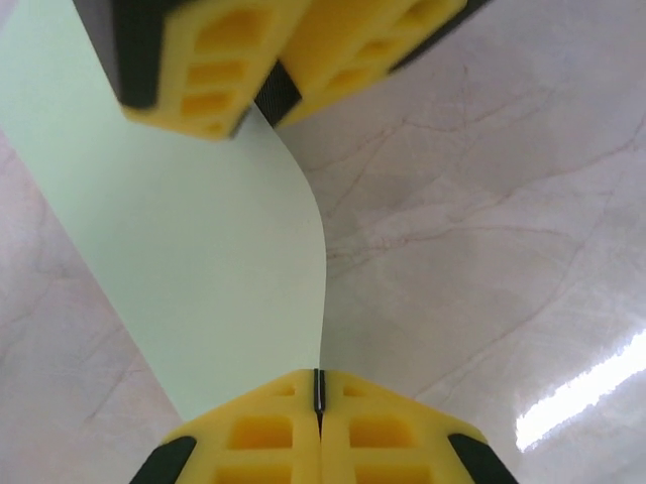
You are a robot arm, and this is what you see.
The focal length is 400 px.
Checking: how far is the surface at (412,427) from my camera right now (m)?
0.066
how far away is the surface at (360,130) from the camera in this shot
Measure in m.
0.129
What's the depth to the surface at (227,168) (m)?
0.139
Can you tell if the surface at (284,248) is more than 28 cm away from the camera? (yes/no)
no
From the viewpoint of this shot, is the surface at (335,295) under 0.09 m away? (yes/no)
no
